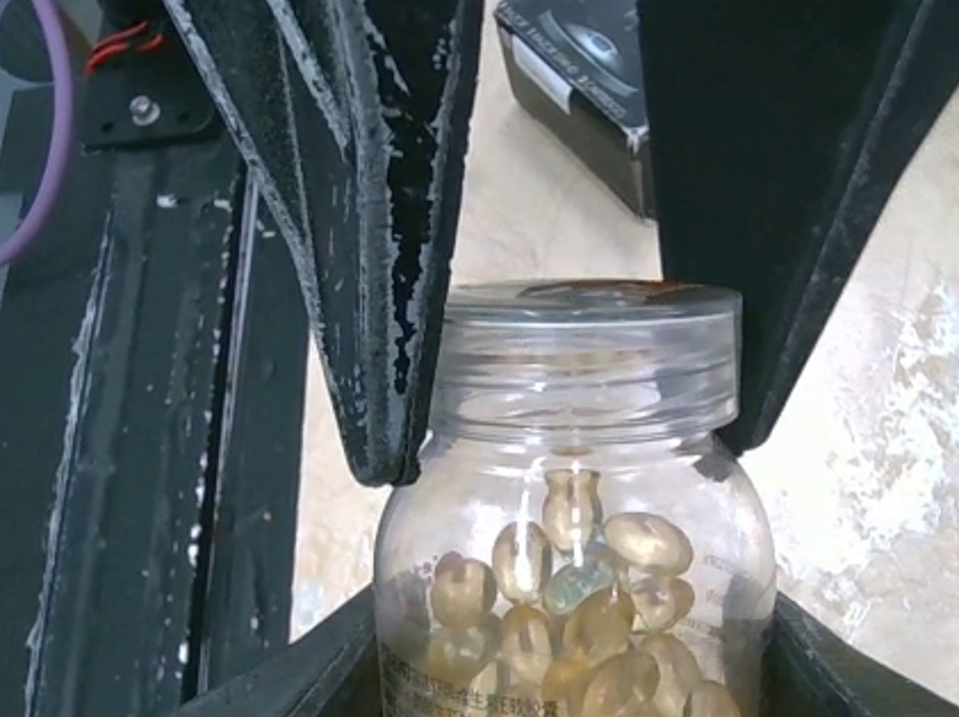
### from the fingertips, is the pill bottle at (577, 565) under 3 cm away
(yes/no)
no

